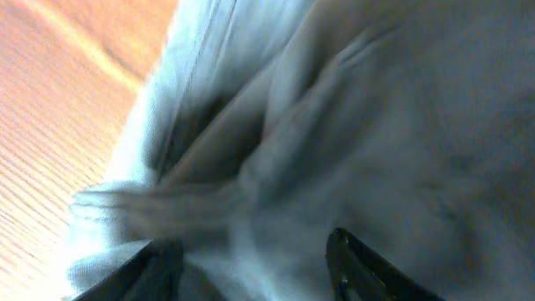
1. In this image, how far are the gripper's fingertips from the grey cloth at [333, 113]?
Distance is 6.3 cm.
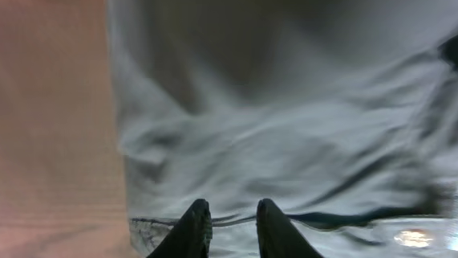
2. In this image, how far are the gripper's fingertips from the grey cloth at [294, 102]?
Distance is 11.7 cm.
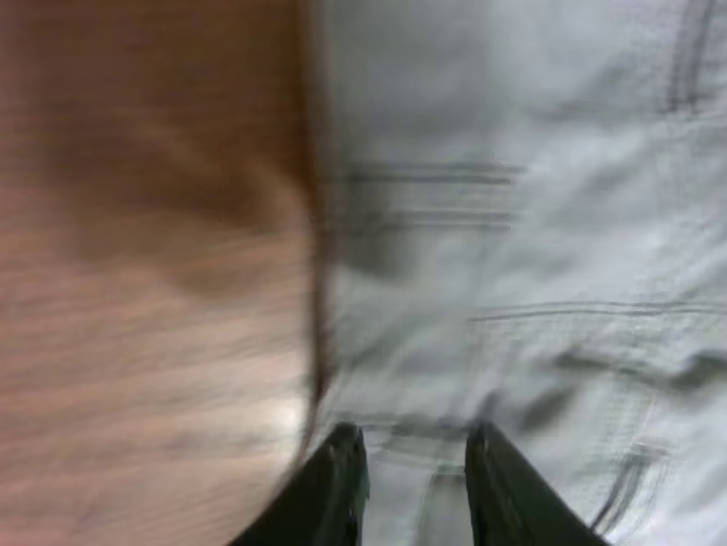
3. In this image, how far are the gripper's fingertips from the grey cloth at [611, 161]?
Distance is 11.0 cm.
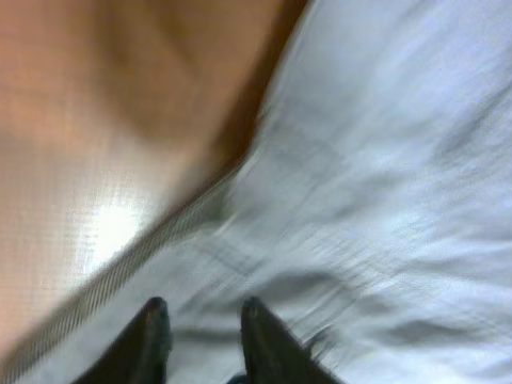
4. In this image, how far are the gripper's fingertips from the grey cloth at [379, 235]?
Distance is 14.4 cm.
